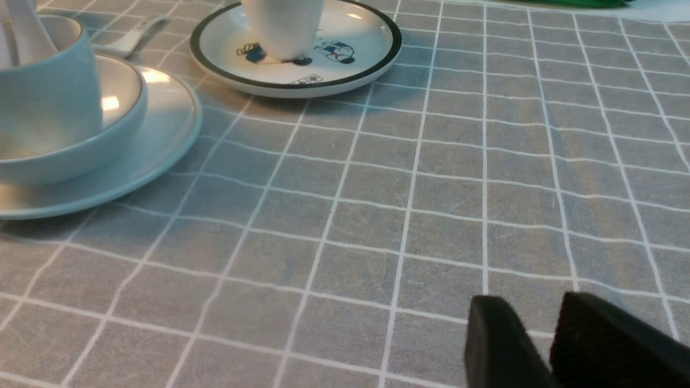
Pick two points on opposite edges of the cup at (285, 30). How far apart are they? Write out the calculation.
Real span ≈ 5.8 cm
Edges: (251, 30), (317, 30)
Apparent span = 317 - 251 = 66 px
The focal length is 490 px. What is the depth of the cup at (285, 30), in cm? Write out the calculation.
Distance from the camera = focal length · real span / apparent span = 490 · 5.8 / 66 = 43.1 cm
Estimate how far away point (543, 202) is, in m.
0.33
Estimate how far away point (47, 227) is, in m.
0.30
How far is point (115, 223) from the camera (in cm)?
30.2
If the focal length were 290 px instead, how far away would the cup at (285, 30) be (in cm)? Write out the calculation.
Distance from the camera = focal length · real span / apparent span = 290 · 5.8 / 66 = 25.5 cm
